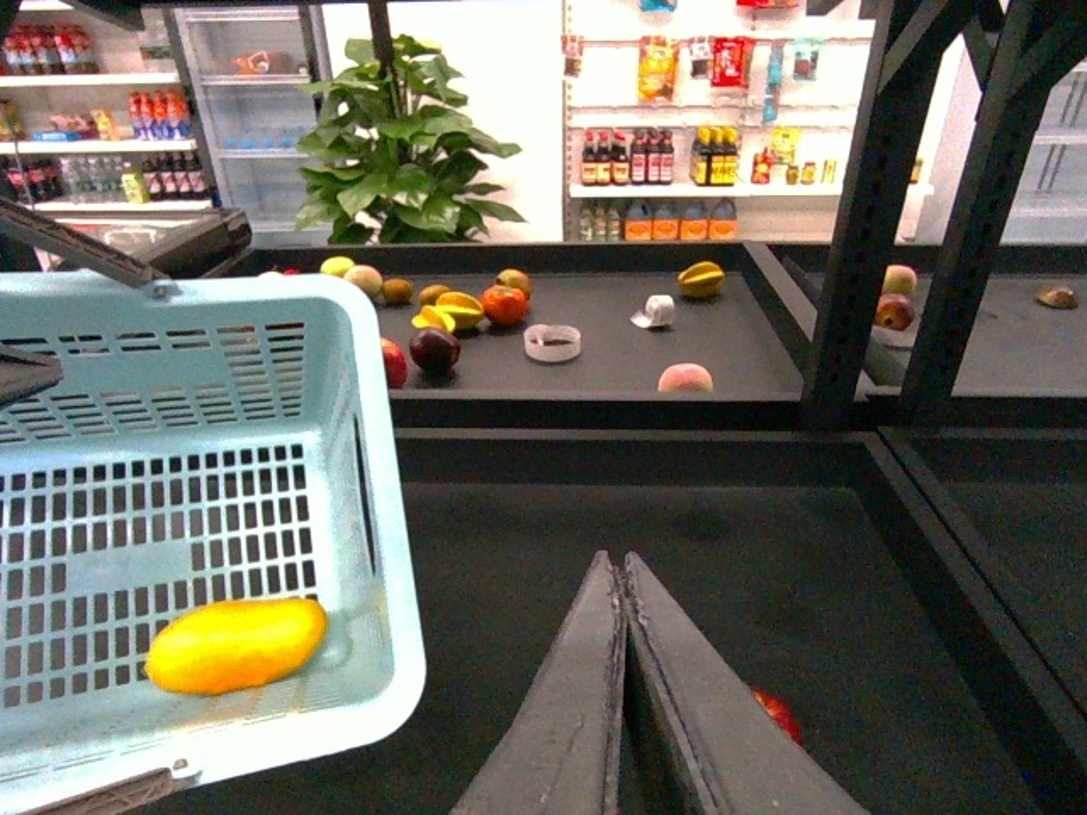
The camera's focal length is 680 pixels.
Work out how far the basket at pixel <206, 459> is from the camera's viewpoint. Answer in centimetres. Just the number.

55.9

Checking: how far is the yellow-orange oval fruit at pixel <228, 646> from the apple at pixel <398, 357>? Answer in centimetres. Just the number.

63.0

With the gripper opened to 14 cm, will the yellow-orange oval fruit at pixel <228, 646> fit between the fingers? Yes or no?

yes

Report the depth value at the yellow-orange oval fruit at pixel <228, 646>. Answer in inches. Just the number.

18.6

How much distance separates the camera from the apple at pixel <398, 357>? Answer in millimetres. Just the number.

1050

